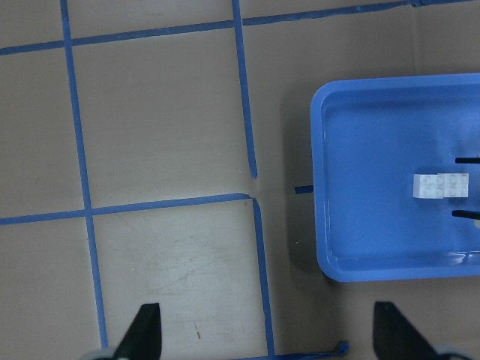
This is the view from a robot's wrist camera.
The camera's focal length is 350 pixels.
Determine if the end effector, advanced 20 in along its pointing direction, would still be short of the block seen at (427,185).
No
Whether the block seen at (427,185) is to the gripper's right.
Yes
